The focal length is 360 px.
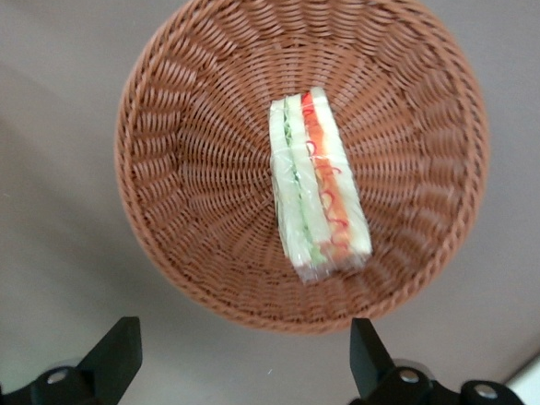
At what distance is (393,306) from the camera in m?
0.300

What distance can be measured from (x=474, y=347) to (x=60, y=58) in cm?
49.6

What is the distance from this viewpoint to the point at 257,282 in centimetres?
34.7

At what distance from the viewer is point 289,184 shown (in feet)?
0.812

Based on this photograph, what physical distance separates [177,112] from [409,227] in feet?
0.758

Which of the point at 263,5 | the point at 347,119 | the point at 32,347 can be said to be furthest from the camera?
the point at 32,347

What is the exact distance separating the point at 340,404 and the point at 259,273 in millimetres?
193

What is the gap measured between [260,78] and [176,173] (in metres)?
0.119

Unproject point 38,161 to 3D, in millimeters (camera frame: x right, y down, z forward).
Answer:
(-238, -42, 369)

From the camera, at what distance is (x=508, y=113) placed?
0.978 feet

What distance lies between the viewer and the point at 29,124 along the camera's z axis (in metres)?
0.359

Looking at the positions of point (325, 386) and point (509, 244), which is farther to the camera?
point (325, 386)

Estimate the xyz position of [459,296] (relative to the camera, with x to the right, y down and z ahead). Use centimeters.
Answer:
(18.8, 9.3, 34.8)

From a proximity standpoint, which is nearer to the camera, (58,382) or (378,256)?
(58,382)

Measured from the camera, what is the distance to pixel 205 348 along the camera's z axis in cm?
40.7

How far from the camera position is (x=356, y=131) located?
0.307 meters

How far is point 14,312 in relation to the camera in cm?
42.9

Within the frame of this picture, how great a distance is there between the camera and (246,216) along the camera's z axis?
33.2cm

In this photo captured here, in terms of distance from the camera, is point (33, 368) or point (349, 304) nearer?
point (349, 304)

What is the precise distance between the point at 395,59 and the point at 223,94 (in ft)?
0.474

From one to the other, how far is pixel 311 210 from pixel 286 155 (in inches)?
1.85

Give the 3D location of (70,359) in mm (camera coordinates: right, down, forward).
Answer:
(-245, 192, 436)

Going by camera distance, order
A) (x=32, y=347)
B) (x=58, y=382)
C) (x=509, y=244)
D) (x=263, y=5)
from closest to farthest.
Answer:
(x=58, y=382)
(x=263, y=5)
(x=509, y=244)
(x=32, y=347)
